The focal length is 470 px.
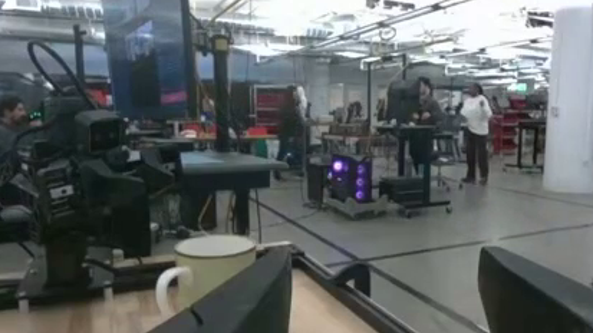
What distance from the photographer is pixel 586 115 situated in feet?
16.25

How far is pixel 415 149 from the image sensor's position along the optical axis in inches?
201.51

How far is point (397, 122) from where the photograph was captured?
200.65 inches

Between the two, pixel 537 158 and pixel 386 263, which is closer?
pixel 386 263

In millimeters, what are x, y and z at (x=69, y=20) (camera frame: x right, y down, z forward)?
(-2575, -1661, 5617)

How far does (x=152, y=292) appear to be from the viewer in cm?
74.2

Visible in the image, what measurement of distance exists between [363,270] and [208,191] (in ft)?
1.89

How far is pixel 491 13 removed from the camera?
589.8cm

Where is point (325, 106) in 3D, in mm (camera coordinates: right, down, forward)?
(385, -766, 6061)

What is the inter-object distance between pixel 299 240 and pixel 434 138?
6.672ft

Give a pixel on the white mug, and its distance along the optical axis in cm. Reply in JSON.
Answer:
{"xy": [213, 267], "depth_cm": 52.4}

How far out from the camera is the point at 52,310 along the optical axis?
67.8 centimetres

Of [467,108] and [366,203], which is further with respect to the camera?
[467,108]

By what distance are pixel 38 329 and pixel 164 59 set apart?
670 millimetres

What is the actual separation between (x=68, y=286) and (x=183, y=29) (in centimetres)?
56.2

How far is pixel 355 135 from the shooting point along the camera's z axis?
5.43 metres

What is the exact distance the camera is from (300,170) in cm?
607.6

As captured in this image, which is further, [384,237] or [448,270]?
[384,237]
